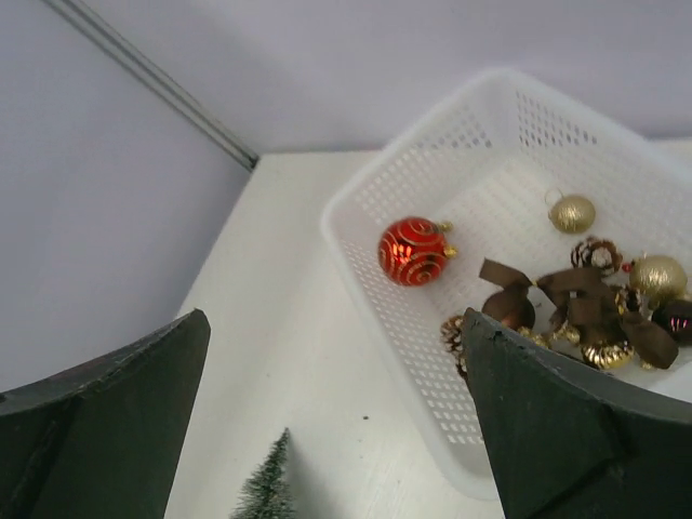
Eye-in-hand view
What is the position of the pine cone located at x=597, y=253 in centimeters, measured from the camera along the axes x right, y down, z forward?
(21.7, -0.8, 36.2)
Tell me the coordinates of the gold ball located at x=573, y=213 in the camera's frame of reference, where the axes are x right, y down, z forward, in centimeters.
(21.5, -4.7, 39.6)
